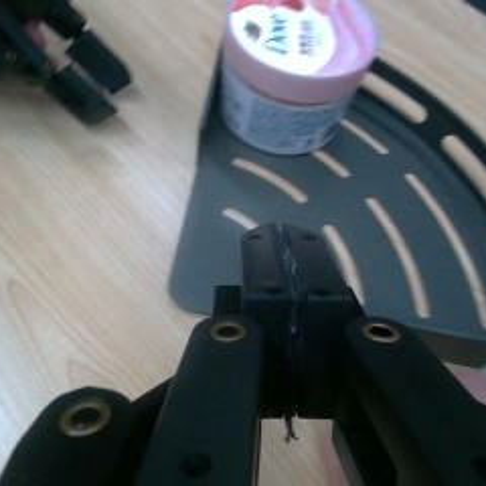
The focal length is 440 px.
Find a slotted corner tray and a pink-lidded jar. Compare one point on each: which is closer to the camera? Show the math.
Slotted corner tray: at (393, 189), depth ≈ 30.5 cm
Pink-lidded jar: at (298, 43), depth ≈ 25.9 cm
Compare the depths: 25.9 < 30.5
Closer: pink-lidded jar
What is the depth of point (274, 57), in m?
0.250
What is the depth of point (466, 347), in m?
0.226
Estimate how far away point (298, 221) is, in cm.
28.4
